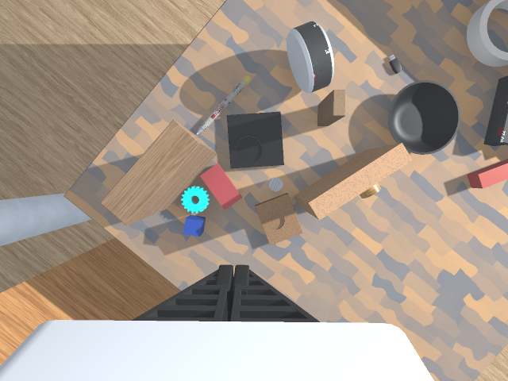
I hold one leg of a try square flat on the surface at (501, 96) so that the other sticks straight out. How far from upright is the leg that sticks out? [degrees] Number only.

90

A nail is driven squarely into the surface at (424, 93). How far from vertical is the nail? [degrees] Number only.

43

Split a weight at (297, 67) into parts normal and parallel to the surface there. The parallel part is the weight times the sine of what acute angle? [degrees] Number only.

90

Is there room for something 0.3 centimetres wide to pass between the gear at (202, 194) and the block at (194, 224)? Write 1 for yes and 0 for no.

1

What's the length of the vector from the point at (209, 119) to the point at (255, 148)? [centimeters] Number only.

8.1

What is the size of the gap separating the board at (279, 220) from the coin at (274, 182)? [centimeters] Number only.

0.7

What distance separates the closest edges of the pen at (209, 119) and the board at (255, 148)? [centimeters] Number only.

0.9

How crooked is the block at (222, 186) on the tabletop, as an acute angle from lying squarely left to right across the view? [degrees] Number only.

55

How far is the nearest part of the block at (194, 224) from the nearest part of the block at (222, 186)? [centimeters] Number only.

3.2

